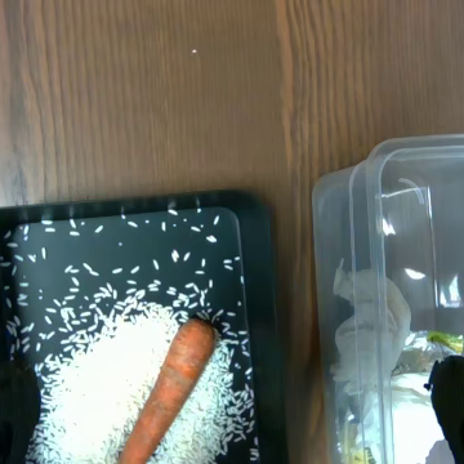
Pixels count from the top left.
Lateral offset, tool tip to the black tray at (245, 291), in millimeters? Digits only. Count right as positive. +10
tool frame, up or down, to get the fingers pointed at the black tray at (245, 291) down
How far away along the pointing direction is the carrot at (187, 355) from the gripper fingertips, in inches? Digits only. 5.8
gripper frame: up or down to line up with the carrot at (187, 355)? down
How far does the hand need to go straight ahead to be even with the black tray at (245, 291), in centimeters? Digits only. 19.6
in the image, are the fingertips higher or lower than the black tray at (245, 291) lower
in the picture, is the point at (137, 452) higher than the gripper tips no
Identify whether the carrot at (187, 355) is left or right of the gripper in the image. left
